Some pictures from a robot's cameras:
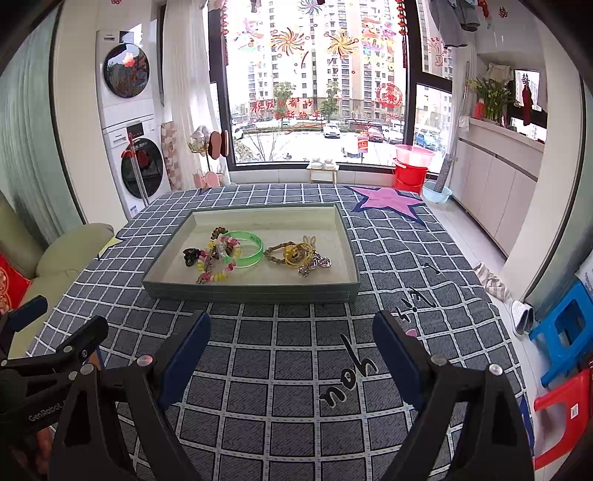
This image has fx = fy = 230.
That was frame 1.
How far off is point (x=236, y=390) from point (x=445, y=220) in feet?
Roughly 6.2 feet
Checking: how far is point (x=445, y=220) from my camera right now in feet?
Roughly 4.9 feet
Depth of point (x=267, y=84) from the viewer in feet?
Roughly 5.4 feet
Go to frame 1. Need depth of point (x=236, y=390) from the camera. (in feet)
Roughly 0.6 feet
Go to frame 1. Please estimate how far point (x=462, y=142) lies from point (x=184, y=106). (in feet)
Roughly 8.3 feet
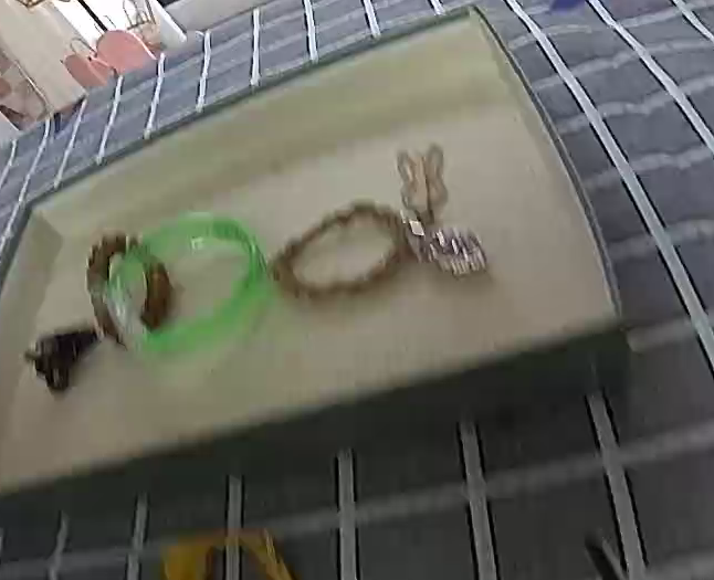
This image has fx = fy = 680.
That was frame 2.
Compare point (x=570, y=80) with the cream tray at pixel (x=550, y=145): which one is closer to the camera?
The cream tray at pixel (x=550, y=145)
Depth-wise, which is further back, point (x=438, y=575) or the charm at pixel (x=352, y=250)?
The charm at pixel (x=352, y=250)
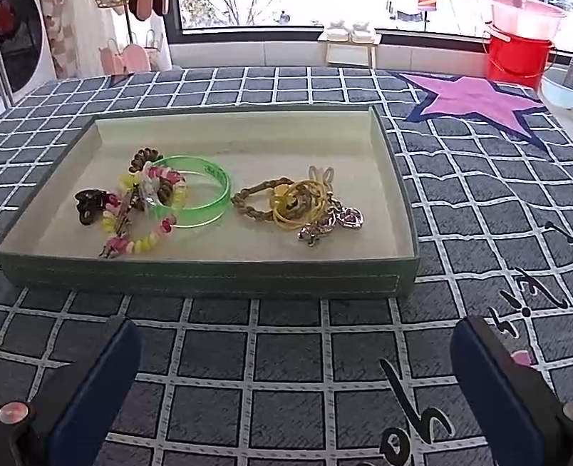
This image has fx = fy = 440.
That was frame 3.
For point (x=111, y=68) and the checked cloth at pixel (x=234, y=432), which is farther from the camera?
Point (x=111, y=68)
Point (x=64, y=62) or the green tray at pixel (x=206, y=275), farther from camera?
Point (x=64, y=62)
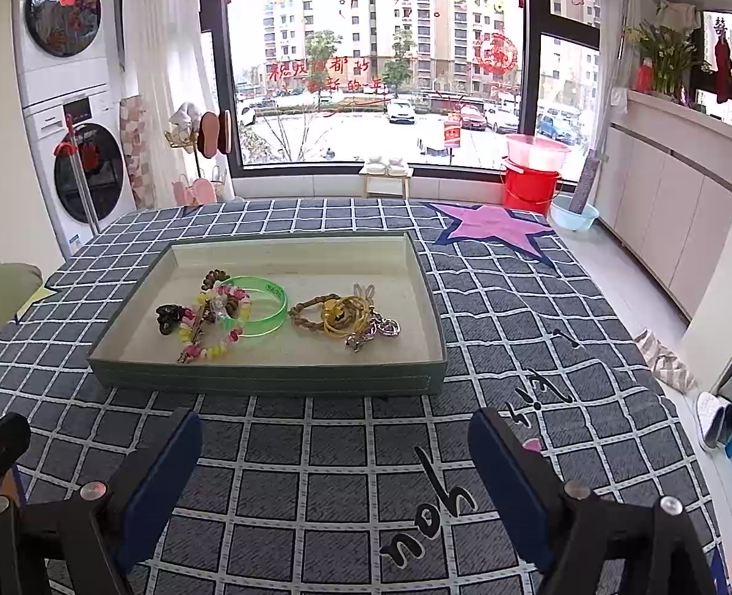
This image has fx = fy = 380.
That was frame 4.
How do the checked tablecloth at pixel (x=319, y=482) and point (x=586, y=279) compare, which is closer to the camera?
The checked tablecloth at pixel (x=319, y=482)
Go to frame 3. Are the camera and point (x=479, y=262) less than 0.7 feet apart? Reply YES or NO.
NO
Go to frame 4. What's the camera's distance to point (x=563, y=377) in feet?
Roughly 0.9 feet
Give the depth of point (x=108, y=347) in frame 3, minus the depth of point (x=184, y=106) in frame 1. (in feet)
-4.9 feet
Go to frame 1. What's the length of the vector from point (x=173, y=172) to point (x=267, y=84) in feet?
Roughly 3.9 feet
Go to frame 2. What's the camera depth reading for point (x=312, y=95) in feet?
Roughly 1.1 feet
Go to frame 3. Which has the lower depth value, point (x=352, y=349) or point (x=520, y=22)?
Point (x=352, y=349)
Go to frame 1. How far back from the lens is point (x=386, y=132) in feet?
Roughly 5.8 feet
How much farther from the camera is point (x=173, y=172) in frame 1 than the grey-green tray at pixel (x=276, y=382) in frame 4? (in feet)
5.1 feet
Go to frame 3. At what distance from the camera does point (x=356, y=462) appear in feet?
Roughly 0.6 feet
